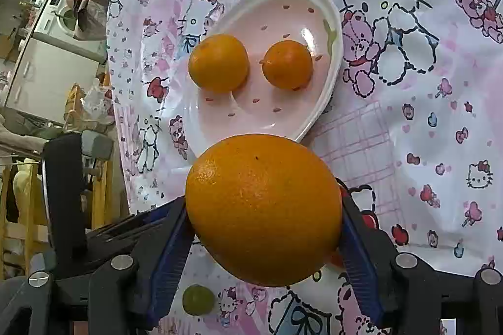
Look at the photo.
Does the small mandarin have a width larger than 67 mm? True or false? False.
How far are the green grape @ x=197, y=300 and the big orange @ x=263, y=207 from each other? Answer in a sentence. It comes to 209 mm.
